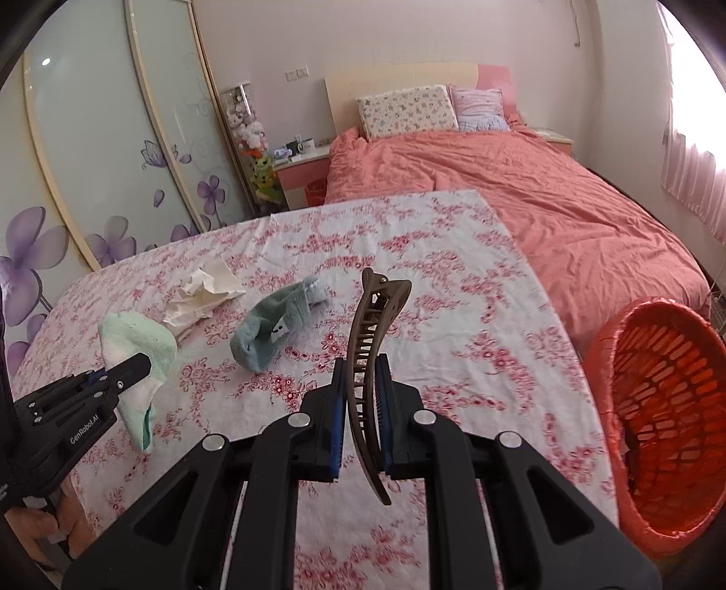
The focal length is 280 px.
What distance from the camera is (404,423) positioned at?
7.9cm

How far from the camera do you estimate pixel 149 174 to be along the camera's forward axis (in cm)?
105.3

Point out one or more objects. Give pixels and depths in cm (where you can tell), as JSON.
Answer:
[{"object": "coral cover", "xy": [545, 204], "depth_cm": 81.3}, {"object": "red plastic basket", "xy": [658, 409]}, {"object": "grey-green sock", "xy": [272, 327], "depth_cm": 22.5}, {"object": "brown hair clip", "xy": [370, 327], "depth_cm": 11.8}]

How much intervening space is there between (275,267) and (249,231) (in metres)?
0.128

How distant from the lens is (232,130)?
1665mm

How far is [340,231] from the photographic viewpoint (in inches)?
13.67

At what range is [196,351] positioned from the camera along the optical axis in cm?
24.0

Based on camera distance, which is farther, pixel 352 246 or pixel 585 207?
pixel 585 207

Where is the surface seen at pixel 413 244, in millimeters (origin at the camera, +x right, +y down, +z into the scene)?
(56, -58, 301)

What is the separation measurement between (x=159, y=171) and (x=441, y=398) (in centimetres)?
168.6

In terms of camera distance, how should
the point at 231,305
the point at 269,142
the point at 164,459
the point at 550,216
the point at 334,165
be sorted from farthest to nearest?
the point at 269,142, the point at 334,165, the point at 550,216, the point at 231,305, the point at 164,459

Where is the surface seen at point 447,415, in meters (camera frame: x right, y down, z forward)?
(0.055, 0.076, 0.163)

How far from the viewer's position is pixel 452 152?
1317mm

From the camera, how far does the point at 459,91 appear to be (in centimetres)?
155.2

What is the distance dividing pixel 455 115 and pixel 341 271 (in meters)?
1.956

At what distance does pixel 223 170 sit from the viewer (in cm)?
178.0

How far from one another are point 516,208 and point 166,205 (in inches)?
65.31
